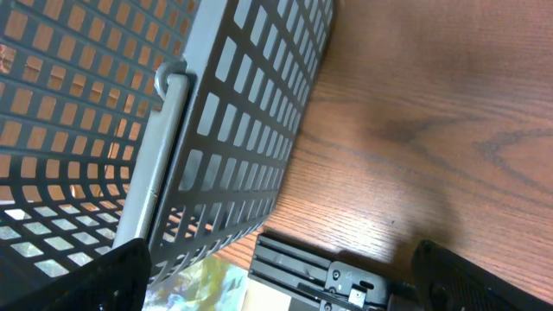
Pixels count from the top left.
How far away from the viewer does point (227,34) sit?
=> 14.6 cm
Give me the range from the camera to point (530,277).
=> 28.1 cm
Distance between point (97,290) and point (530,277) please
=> 37.7 cm
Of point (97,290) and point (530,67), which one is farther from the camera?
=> point (530,67)
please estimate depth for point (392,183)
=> 34.1 cm
